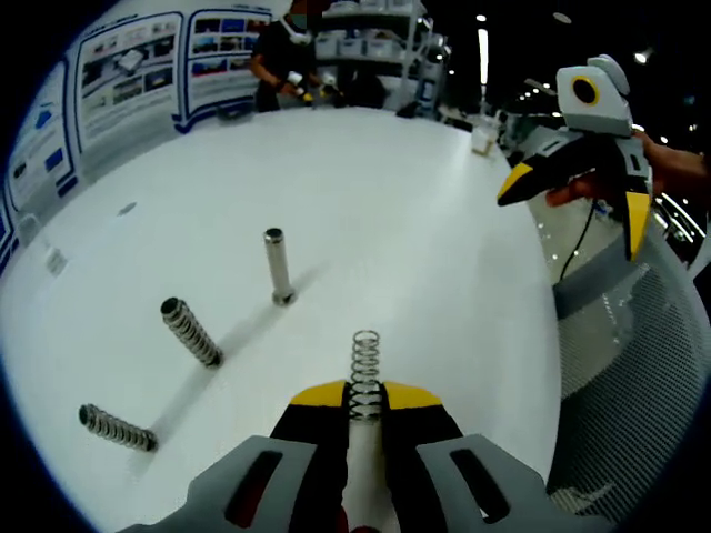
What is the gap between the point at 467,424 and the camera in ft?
0.361

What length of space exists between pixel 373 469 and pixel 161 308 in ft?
0.429

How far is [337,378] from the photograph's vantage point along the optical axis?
128 mm

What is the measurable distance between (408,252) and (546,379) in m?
0.171

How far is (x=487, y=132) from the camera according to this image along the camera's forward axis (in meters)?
0.593

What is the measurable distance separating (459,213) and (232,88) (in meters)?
2.417

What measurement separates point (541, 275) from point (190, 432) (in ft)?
1.165

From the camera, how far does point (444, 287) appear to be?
0.191 meters

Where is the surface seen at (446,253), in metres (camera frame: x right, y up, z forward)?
(0.087, 0.019, 0.225)

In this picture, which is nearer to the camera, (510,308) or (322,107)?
(510,308)

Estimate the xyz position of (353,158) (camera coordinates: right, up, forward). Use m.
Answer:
(-0.010, 0.213, 0.405)

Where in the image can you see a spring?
(364, 363)

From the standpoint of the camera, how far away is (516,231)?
28.9 centimetres

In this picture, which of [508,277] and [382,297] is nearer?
[382,297]

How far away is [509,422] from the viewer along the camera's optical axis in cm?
10.8

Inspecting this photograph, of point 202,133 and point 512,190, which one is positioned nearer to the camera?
point 512,190

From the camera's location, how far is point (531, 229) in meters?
0.307

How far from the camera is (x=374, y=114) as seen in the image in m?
1.041
